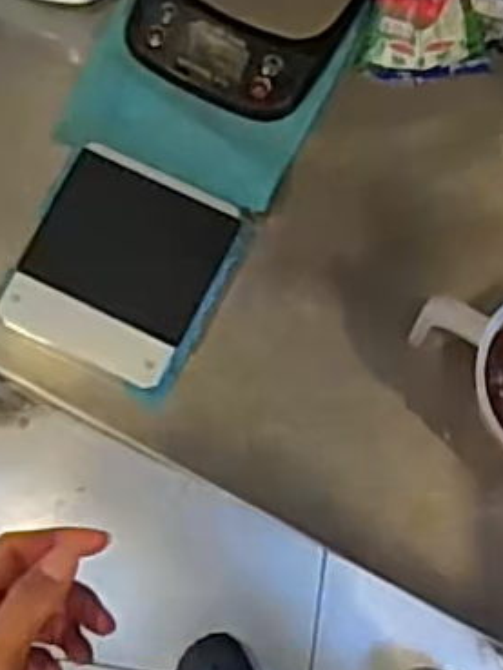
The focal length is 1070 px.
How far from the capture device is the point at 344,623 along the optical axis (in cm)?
140.8

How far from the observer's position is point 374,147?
802 mm

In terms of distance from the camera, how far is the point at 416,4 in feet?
2.538

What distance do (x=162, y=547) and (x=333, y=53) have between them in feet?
2.657

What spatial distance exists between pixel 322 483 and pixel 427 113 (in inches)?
11.42

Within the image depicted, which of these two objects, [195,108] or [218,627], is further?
[218,627]

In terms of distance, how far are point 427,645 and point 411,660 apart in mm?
29

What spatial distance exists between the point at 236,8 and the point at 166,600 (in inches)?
34.26

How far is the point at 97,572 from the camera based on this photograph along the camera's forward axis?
141.7cm

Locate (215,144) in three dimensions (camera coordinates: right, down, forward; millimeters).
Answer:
(-27, -140, 787)

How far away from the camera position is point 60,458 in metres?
1.433

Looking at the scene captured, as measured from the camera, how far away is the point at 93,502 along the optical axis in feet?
4.675

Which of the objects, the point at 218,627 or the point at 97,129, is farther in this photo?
the point at 218,627

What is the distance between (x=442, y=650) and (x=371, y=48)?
869 millimetres

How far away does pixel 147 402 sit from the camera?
749 mm

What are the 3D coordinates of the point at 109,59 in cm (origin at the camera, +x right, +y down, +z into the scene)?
(-10.7, -20.7, 80.2)

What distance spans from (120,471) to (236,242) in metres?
0.722

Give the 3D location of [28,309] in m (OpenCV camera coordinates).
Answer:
(-0.158, -0.018, 0.746)

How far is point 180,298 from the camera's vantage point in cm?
75.1

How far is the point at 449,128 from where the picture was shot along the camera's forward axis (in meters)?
0.813
